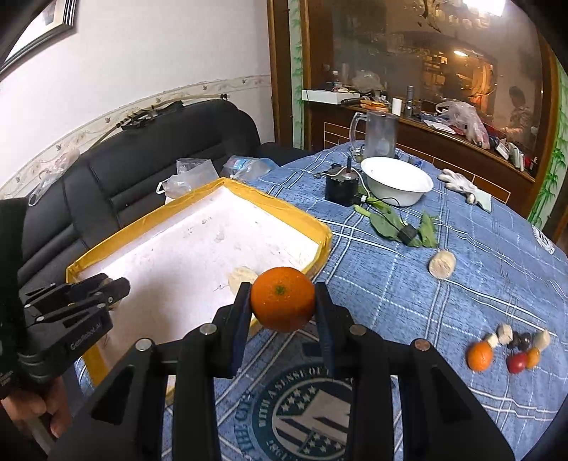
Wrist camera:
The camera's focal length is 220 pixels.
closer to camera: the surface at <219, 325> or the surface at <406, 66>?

surface at <219, 325>

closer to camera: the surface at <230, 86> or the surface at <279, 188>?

surface at <279, 188>

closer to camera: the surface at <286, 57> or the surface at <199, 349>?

surface at <199, 349>

